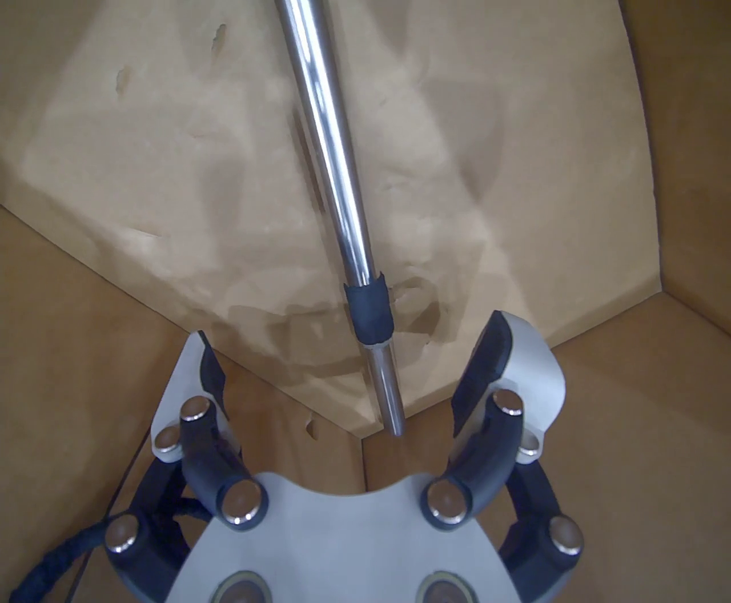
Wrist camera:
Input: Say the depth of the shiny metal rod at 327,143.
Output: 8.7 cm, roughly.
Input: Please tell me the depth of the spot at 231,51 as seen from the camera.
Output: Looks like 7.7 cm.
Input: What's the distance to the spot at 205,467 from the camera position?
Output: Looks like 6.5 cm.
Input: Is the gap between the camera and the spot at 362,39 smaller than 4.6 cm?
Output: no
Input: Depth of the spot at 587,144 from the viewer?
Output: I'd say 9.8 cm.
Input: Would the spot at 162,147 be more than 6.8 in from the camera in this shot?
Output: no
